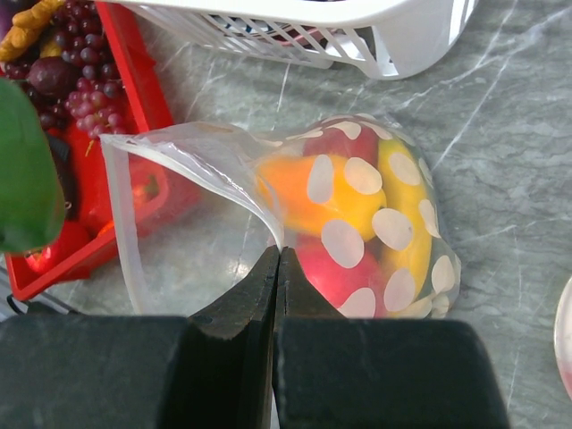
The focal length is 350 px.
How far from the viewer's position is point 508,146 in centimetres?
30.5

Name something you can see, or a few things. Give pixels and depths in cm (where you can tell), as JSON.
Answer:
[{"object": "zip-top bag", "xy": [357, 215]}, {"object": "grapes", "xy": [81, 63], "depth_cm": 46.5}]

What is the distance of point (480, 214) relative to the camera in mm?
310

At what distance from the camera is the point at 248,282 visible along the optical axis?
0.335 ft

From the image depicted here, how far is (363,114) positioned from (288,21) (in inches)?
6.19

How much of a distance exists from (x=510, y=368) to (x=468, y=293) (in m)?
0.068

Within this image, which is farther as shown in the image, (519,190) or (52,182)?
(519,190)

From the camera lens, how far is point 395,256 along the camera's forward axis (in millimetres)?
220

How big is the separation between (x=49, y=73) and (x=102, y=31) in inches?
3.60

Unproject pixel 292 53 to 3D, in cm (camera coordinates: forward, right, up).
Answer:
(33.9, 0.0, 15.5)

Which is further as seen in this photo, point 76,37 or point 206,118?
point 76,37

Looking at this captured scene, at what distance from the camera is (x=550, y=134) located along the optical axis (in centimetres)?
29.3

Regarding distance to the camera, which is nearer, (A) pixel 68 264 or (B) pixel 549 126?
(B) pixel 549 126

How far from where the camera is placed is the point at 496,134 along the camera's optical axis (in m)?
0.309

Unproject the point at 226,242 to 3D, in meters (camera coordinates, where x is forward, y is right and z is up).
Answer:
(0.415, -0.078, -0.035)

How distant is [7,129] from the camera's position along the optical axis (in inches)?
6.34

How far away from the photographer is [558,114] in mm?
292

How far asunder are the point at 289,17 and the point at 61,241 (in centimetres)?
41.4
